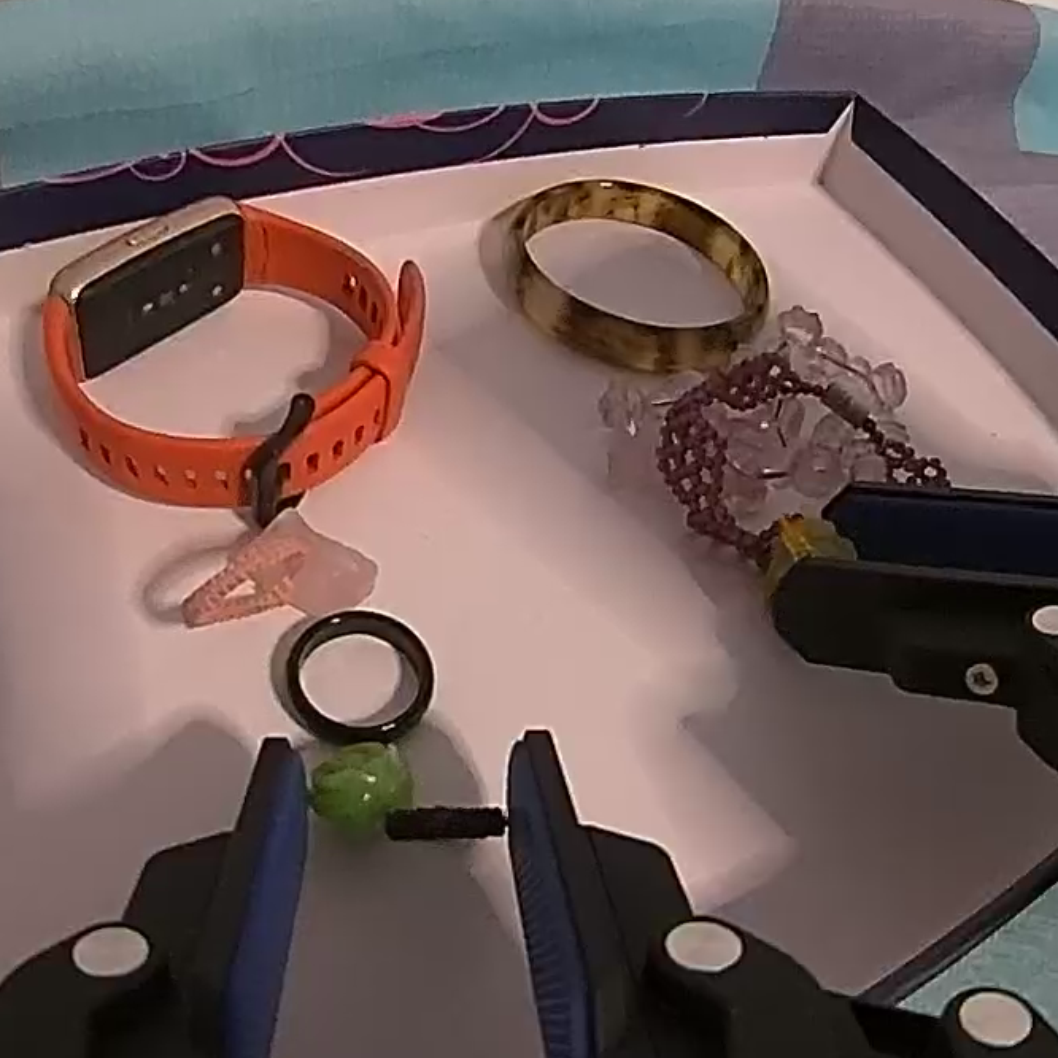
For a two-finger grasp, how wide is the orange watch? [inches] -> 2.7 inches
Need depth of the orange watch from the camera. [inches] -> 7.0 inches
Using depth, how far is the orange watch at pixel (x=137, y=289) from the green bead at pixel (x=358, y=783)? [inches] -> 4.0 inches
